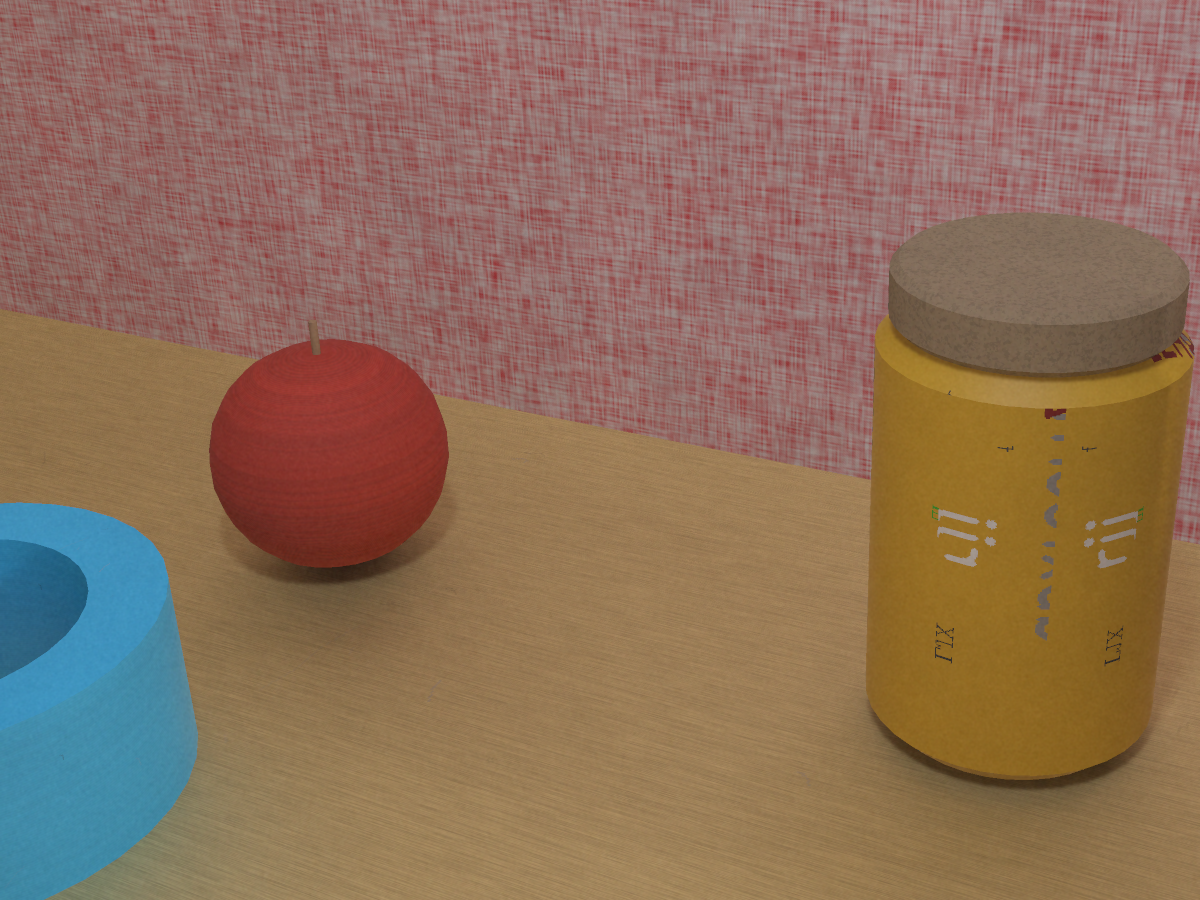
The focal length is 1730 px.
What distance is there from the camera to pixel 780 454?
76.7cm

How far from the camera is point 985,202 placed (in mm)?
671

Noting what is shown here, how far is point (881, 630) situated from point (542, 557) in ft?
0.439

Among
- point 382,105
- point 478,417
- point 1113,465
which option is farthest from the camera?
point 382,105

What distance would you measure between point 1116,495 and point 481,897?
0.168m

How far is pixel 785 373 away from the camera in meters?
0.748

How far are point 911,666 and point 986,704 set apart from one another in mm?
20

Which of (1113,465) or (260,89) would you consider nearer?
(1113,465)

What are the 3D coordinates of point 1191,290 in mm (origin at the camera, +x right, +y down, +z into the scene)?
(222, -60, 647)

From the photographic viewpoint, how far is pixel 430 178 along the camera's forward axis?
794 millimetres

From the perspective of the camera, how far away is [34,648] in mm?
467

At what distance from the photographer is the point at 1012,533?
0.382 metres

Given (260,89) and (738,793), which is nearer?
(738,793)

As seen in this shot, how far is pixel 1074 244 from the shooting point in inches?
15.59

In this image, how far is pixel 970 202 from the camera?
67.4 centimetres

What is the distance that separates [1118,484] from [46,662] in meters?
0.246

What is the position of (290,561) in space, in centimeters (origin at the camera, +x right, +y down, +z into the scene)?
(-9.2, 3.3, 51.2)

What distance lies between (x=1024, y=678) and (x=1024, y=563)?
0.102 ft

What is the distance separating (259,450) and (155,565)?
0.204ft

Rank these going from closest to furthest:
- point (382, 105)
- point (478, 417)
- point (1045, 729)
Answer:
point (1045, 729)
point (478, 417)
point (382, 105)

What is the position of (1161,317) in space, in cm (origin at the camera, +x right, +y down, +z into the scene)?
(12.0, -2.8, 36.8)

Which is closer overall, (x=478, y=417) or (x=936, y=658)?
(x=936, y=658)

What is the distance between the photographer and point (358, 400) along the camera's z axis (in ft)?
1.613
